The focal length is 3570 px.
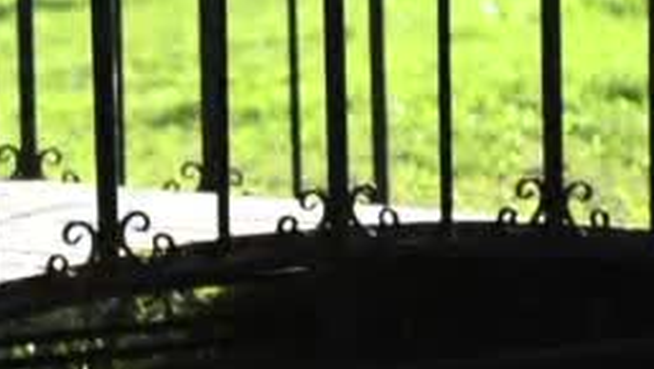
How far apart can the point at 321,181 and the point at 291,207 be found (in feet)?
14.8

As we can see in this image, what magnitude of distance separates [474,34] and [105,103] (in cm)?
1141

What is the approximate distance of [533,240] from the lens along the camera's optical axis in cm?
706

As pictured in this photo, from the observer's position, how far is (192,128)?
1397 centimetres

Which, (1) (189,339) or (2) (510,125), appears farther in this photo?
(2) (510,125)

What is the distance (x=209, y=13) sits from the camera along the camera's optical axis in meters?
7.09

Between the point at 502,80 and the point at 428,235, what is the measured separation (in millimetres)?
7876

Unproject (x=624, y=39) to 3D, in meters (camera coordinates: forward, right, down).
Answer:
(16.43, 1.36, -0.67)

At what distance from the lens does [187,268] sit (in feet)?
22.0

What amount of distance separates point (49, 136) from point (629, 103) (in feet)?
7.62

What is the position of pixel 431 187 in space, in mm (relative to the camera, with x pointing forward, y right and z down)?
(11881, 347, 8)

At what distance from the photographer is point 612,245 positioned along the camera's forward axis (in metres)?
7.10

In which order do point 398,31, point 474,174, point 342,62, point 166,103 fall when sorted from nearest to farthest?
point 342,62, point 474,174, point 166,103, point 398,31

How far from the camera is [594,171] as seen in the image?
38.8ft

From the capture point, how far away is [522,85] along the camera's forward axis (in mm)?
14582

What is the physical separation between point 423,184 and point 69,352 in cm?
453

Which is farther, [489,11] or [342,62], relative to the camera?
[489,11]

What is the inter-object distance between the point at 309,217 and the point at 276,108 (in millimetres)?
7169

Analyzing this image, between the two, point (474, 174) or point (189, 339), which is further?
point (474, 174)

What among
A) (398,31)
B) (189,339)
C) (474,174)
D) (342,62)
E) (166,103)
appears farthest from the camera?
(398,31)

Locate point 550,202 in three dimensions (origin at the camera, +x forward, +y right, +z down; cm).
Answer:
(703, 44, 4)

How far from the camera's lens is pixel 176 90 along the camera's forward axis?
15739mm

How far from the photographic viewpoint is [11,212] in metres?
7.53
